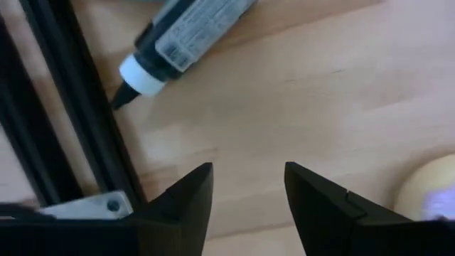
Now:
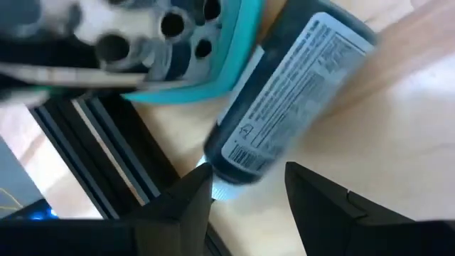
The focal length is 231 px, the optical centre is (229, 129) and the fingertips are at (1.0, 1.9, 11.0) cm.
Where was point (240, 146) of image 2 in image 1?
[172, 42]
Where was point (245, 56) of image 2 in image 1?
out of view
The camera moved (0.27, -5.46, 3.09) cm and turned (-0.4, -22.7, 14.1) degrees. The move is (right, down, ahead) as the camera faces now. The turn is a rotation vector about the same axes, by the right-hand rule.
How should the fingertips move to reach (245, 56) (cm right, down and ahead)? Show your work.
Same point in image 1: out of view, so can't triangulate
Estimated depth ≈ 9.1 cm
Right of the camera = (x − centre x) × depth / focal length = (245 − 229) × 9.1 / 231 = 0.6 cm
Down from the camera = (y − centre y) × depth / focal length = (56 − 129) × 9.1 / 231 = -2.9 cm
From the fingertips = (right, down, depth) − fingertips = (0.6, -2.9, 9.1) − (1.0, 1.9, 11.0) = (-0.4, -4.8, -1.9) cm
Between the fingers? no
